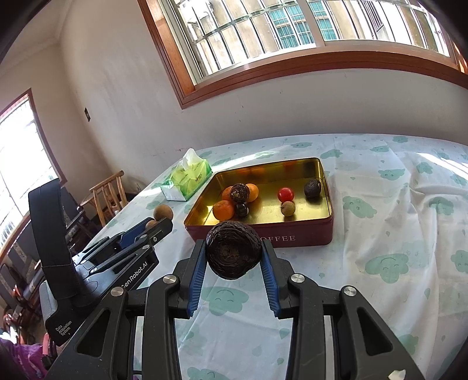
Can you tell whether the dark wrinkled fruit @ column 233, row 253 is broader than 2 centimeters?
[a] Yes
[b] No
a
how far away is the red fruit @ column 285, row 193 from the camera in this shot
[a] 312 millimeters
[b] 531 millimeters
a
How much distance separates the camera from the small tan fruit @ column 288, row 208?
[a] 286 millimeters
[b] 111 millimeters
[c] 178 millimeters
a
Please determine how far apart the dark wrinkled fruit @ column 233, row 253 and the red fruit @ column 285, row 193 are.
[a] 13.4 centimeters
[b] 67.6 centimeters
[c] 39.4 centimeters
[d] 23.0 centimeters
d
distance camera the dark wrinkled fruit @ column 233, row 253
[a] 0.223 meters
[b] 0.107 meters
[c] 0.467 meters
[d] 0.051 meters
b
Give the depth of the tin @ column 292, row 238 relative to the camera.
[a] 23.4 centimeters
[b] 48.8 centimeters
a
